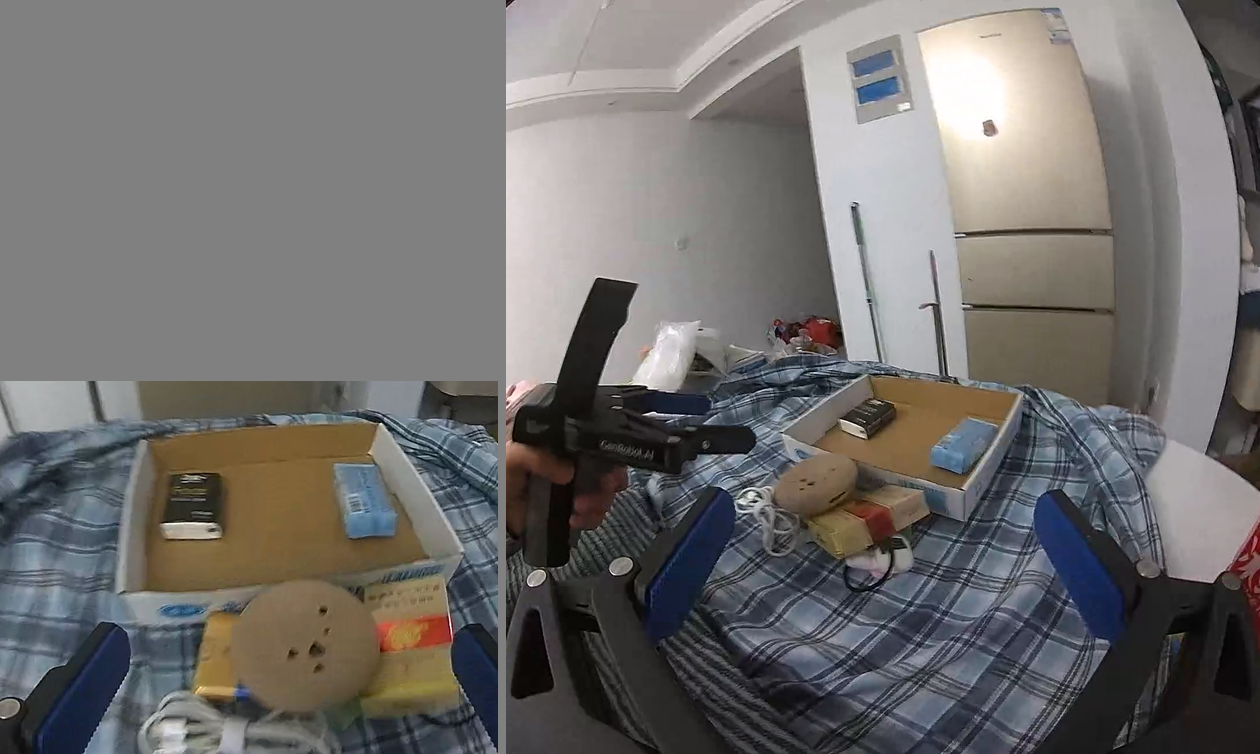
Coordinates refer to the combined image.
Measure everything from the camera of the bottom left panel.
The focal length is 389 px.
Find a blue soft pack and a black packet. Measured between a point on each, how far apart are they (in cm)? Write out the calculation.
Blue soft pack: pixel (365, 499), depth ≈ 32.6 cm
Black packet: pixel (194, 505), depth ≈ 31.8 cm
Difference across the image ≈ 14.4 cm
Depth difference = 32.6 - 31.8 = 0.8 cm
Distance = √(difference across the image² + depth difference²) = √(14.4² + 0.8²) = 14.4 cm
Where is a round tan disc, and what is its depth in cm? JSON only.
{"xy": [307, 647], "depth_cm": 20.3}
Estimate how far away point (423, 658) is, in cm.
19.5
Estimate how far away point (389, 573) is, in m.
0.260
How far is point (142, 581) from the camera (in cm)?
27.5
